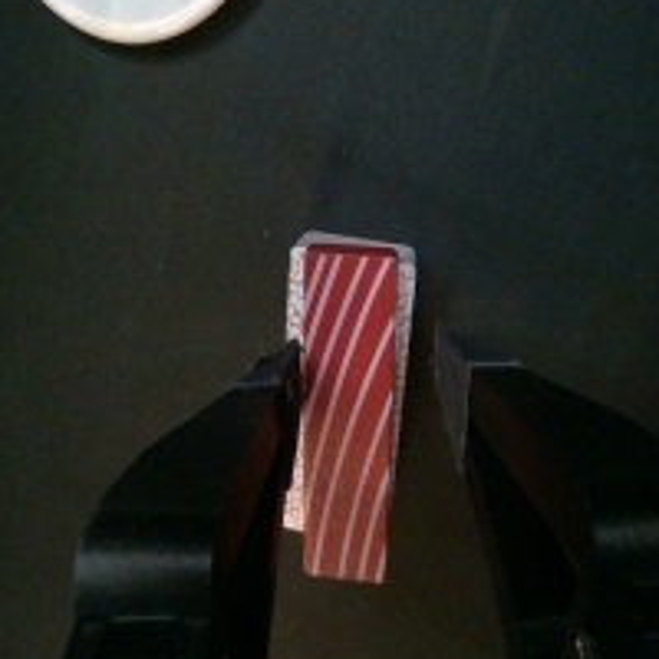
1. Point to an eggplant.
I don't see an eggplant.
2. distance from point x=558, y=443 to the salmon sushi @ x=354, y=406, in m? Tell me briefly.
Best guess: 0.064 metres.
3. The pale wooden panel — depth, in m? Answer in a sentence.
I don't see any pale wooden panel in this image.
4. Determine whether point x=413, y=453 is positioned at a distance of less than 0.3 metres from the camera. (Y/N)
Y.
